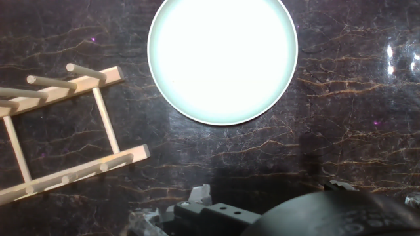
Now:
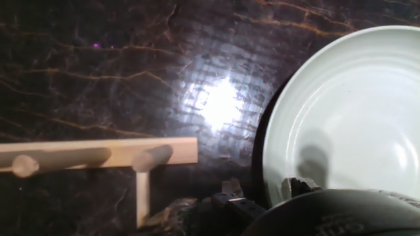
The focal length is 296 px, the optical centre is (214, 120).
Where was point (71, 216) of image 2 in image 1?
[70, 124]
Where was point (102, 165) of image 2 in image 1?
[75, 92]
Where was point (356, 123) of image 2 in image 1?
[203, 37]
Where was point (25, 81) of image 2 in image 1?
[26, 63]
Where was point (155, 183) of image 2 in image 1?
[106, 97]
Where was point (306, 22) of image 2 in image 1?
out of view
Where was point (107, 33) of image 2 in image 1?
[58, 26]
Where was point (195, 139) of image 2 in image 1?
[116, 67]
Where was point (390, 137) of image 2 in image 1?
[224, 39]
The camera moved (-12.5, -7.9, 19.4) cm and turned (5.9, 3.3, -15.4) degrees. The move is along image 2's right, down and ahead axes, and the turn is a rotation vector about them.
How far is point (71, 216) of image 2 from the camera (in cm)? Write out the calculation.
Match in image 1: (70, 124)
Lens distortion: small
Without the rotation = (70, 124) rotated by (-5.9, -3.3, 15.4) degrees = (49, 113)
Parallax in y = 113 - 216 = -103 px
Pixels from centre = 113 - 120 = -7 px
Depth = (focal length * move down - pixels from centre * move ahead) / parallax = (296 * (-7.9) - (-7) * 19.4) / (-103) = (-2338.4 - (-135.8)) / (-103) = -2202.6 / (-103) = 21.4 cm
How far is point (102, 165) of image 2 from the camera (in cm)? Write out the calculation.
Match in image 1: (75, 92)
Lens distortion: small
Without the rotation = (75, 92) rotated by (-5.9, -3.3, 15.4) degrees = (64, 83)
Parallax in y = 83 - 165 = -82 px
Pixels from centre = 83 - 120 = -37 px
Depth = (focal length * move down - pixels from centre * move ahead) / parallax = (296 * (-7.9) - (-37) * 19.4) / (-82) = (-2338.4 - (-717.8)) / (-82) = -1620.6 / (-82) = 19.8 cm
